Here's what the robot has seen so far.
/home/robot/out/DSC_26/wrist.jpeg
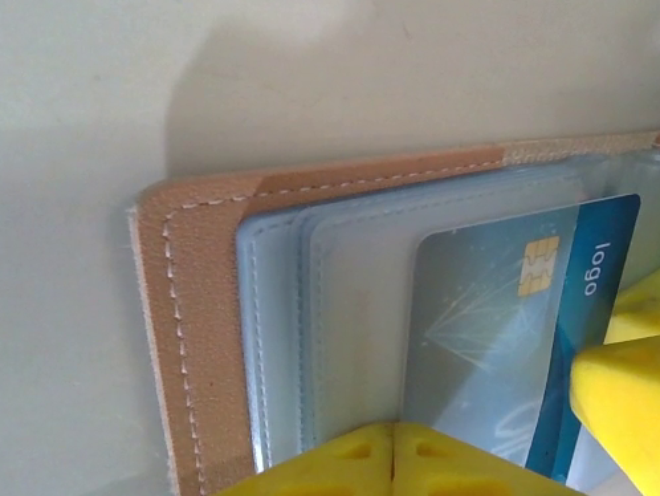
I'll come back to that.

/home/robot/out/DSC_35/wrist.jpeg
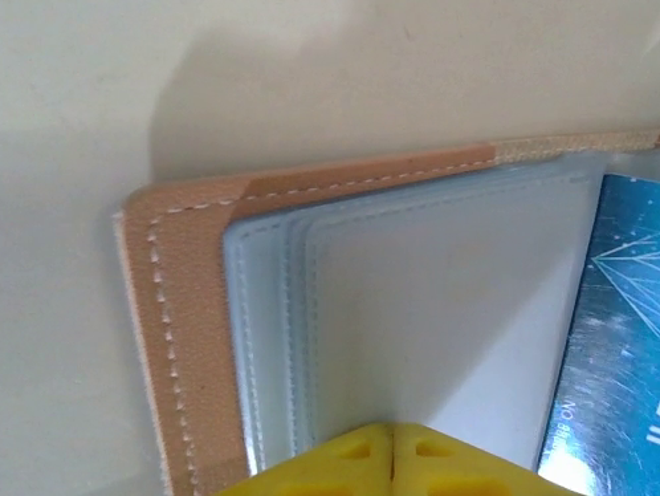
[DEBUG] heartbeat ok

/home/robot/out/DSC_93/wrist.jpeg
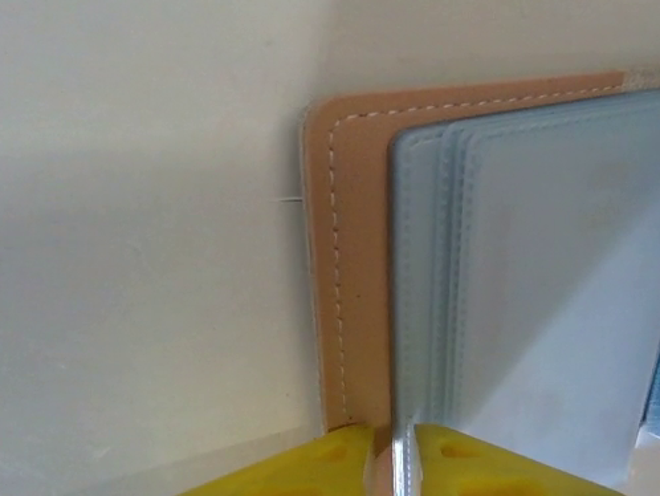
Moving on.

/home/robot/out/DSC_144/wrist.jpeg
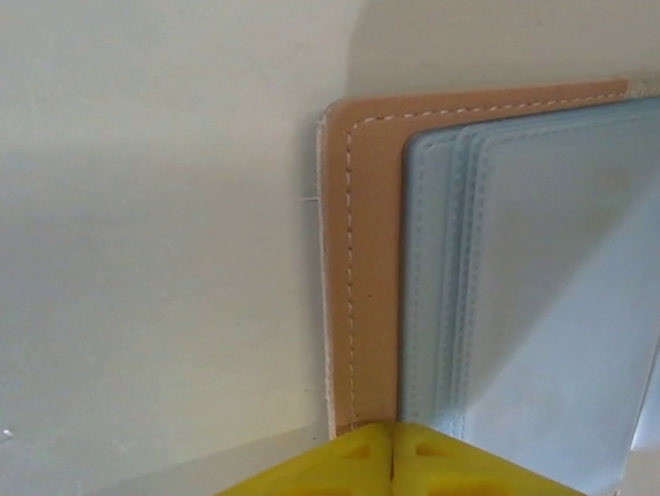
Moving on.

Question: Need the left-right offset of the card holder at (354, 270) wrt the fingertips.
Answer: left by 0.6 cm

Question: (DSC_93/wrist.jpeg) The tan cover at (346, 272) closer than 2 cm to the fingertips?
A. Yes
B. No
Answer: B.

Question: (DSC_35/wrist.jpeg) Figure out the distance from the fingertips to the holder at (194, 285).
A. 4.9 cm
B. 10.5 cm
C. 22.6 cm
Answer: A.

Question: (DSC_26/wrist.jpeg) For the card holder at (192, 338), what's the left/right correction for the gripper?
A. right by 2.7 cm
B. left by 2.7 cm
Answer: B.

